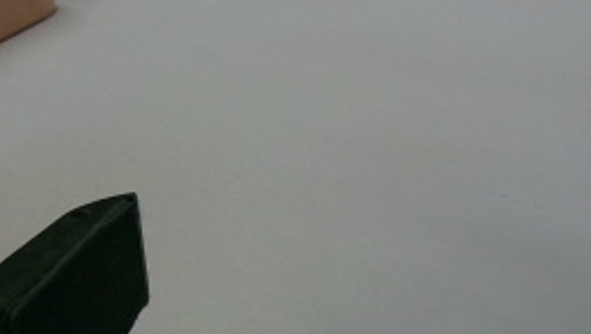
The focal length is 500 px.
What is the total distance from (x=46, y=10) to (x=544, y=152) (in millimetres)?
452

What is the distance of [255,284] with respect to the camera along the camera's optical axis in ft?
0.661

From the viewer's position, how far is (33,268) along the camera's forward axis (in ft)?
0.227

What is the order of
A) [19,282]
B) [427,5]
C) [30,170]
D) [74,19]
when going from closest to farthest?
[19,282] → [30,170] → [427,5] → [74,19]

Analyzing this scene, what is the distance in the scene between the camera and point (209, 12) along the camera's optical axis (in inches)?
16.94

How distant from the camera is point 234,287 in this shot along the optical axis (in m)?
0.203

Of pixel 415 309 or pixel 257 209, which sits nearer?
pixel 415 309

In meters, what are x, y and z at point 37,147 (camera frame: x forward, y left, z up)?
(0.313, 0.156, 0.012)

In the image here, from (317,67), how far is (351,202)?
129 millimetres

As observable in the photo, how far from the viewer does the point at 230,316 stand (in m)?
0.192

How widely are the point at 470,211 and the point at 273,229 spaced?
0.087 metres

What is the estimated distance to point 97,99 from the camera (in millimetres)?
347

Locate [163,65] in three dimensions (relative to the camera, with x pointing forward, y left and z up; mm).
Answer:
(368, 94, 73)

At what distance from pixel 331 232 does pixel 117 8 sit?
36.0 centimetres

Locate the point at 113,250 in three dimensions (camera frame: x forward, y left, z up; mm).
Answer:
(82, 29, -14)

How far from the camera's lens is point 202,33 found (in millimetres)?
400

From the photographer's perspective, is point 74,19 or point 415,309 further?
point 74,19

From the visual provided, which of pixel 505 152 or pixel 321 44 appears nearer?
pixel 505 152

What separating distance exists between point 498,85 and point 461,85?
0.066ft

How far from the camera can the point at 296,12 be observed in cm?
39.7

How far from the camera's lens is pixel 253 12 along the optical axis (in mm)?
412

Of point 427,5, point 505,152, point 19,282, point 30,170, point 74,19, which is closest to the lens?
point 19,282
